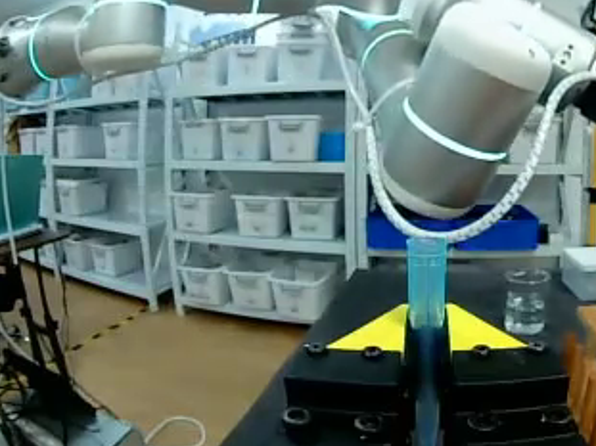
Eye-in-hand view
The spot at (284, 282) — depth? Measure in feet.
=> I'd say 7.2ft.
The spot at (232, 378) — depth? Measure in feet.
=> I'd say 5.9ft.
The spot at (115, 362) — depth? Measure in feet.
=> I'd say 6.2ft.
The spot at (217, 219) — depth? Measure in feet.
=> I'd say 8.0ft.
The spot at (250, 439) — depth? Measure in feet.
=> I'd say 1.1ft.
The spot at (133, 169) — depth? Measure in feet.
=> I'd say 10.2ft.
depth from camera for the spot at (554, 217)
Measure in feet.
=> I'd say 6.9ft.
